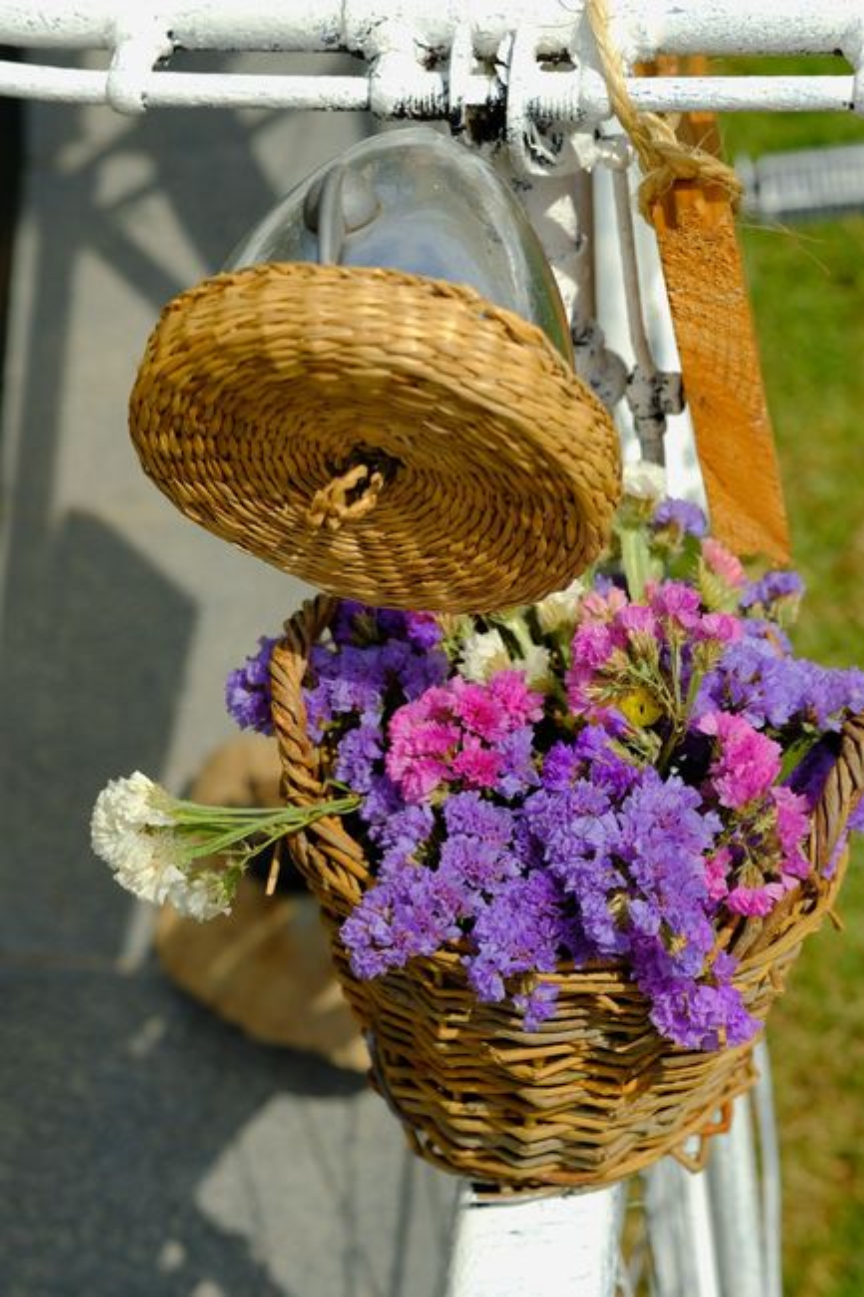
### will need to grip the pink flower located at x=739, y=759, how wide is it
3.9 centimetres

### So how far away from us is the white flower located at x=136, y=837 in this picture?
About 122.7 centimetres.

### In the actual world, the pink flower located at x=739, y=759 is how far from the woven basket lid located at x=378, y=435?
The distance is about 22.3 centimetres.

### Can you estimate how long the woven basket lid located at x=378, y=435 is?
I'd say 19.1 centimetres.

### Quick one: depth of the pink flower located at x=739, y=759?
The depth is 119.0 centimetres.

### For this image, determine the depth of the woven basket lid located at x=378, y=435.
Estimated at 109.6 centimetres.

